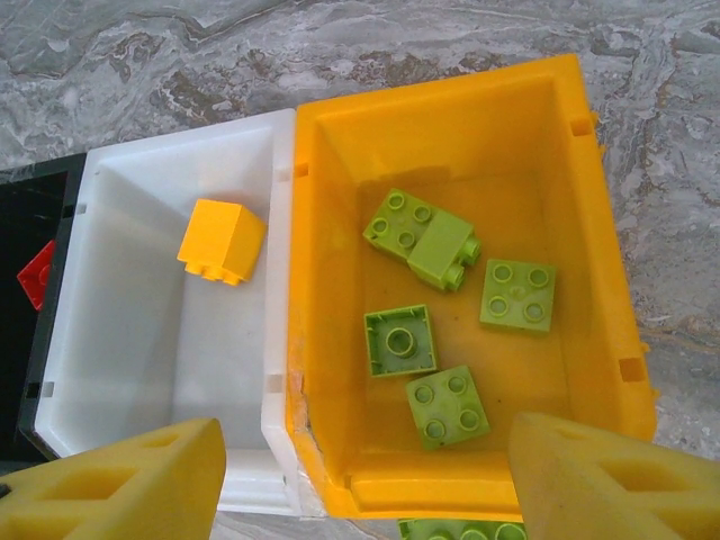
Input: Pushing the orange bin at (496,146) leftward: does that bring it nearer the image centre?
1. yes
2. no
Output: 1.
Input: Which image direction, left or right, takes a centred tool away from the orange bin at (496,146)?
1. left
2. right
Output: 1.
